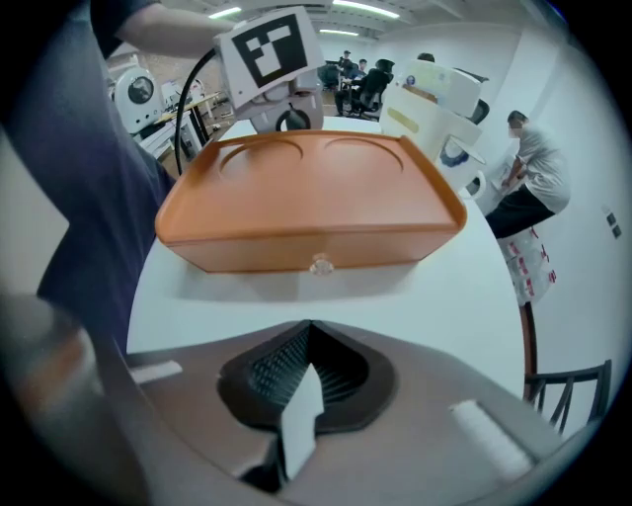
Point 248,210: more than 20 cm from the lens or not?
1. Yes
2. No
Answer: 2.
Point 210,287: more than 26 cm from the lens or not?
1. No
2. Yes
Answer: 1.
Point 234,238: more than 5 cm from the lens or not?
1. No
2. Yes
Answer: 2.
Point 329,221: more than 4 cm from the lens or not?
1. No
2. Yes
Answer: 2.
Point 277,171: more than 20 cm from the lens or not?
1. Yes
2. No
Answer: 2.
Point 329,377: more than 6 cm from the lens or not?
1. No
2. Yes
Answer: 2.
